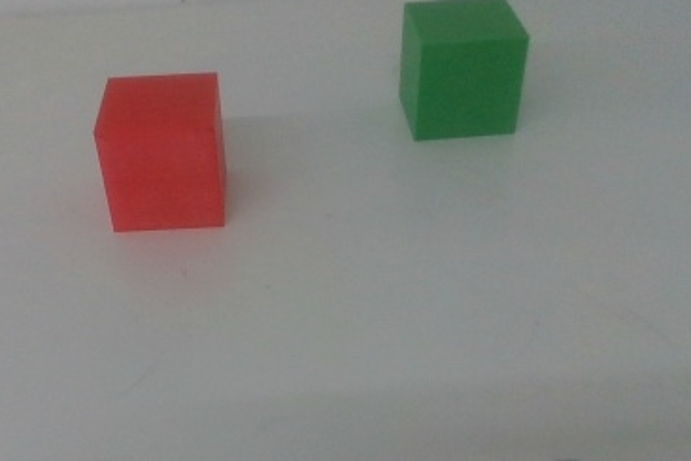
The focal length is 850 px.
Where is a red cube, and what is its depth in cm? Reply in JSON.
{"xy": [161, 146], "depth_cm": 35.1}
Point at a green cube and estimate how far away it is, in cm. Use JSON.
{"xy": [463, 34], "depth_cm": 39.8}
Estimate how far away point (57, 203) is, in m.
0.41
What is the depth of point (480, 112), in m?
0.42
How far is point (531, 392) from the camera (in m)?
0.29
